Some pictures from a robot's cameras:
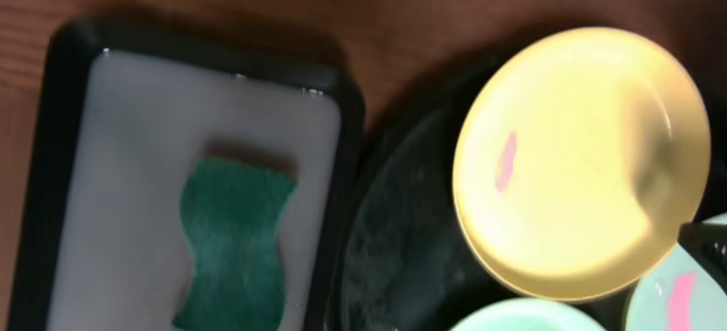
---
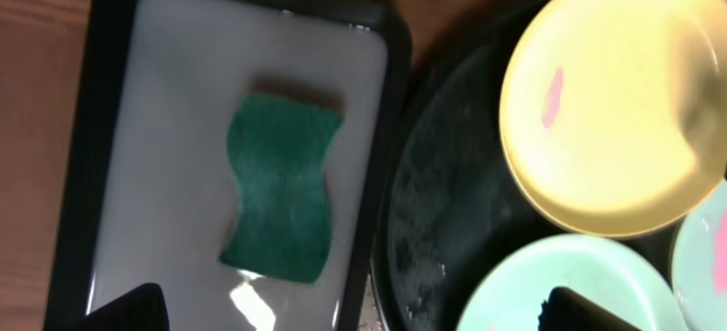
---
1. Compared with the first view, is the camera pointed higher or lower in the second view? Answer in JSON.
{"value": "lower"}
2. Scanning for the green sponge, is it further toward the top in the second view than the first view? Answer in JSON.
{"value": "yes"}
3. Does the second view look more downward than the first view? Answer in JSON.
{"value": "yes"}
